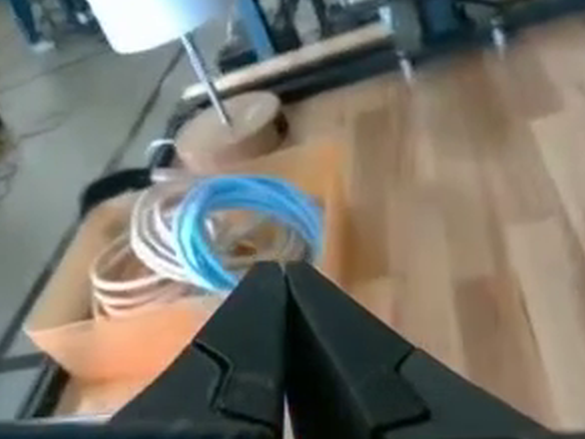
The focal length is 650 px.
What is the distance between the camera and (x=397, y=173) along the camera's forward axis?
0.629 meters

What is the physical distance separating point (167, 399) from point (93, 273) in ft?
1.741

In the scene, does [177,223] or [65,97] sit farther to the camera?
[65,97]

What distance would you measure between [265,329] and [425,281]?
427mm

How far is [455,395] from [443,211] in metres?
0.500

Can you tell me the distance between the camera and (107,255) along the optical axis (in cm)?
60.1

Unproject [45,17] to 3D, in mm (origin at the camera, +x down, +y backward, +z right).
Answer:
(-1953, -5975, -2392)

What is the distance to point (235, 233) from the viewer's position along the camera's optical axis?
552 millimetres

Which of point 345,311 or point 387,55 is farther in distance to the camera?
point 387,55

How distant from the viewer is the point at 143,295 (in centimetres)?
52.8

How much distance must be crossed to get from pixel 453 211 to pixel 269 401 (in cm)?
50.4

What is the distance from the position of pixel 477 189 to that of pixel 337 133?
0.218m

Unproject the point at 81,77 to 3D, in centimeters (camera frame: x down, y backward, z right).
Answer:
(-118.5, -522.2, -176.8)

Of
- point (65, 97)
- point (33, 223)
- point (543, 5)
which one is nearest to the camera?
point (543, 5)

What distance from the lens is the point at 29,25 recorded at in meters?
5.960

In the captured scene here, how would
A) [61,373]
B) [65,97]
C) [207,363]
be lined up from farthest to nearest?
[65,97] > [61,373] > [207,363]

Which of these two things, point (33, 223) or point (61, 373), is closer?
point (61, 373)

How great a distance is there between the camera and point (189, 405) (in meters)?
0.062

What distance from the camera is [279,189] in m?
0.552

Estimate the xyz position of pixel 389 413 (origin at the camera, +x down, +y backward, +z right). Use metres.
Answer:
(0.018, -0.063, 0.009)

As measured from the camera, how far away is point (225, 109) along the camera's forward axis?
31.44 inches

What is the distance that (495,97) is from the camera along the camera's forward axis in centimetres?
68.0

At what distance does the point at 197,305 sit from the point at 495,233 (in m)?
0.232
